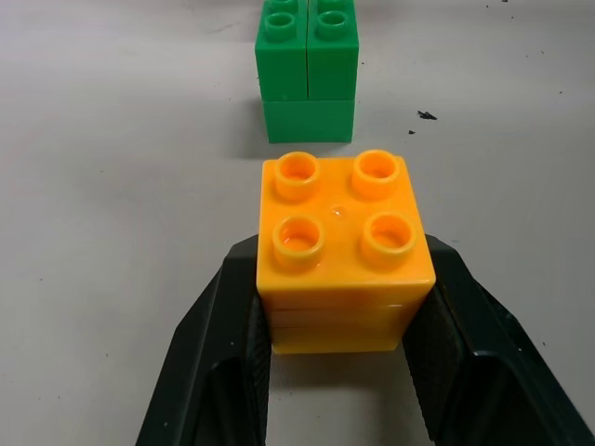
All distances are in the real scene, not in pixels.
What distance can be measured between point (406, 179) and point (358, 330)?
3.5 cm

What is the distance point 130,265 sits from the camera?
4.33 inches

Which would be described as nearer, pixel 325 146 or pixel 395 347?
pixel 395 347

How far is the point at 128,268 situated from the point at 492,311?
96mm

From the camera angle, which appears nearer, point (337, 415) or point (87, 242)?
point (337, 415)

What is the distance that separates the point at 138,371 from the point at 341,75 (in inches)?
4.01

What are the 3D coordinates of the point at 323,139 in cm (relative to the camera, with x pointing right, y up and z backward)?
(0.9, 3.1, -13.4)

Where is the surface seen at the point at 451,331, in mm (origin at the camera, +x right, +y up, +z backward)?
(26, -18, -61)

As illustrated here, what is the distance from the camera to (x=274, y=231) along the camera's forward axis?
6.8 cm

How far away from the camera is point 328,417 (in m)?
0.081

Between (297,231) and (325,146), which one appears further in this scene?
(325,146)

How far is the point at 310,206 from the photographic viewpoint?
0.251 ft

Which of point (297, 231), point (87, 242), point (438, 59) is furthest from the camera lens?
point (438, 59)

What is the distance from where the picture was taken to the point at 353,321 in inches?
3.05

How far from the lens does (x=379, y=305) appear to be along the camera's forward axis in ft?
0.235

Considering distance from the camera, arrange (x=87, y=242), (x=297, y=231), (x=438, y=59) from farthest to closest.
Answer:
(x=438, y=59)
(x=87, y=242)
(x=297, y=231)

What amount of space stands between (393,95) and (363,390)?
0.381 ft

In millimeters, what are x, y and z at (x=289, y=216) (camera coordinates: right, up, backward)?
(-2, 1, -70)

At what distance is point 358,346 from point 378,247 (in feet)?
0.106

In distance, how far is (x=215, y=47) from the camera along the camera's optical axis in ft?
0.589

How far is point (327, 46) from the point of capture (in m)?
0.107

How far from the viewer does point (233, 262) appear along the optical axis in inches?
3.08

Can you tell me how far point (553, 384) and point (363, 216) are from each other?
0.042 metres
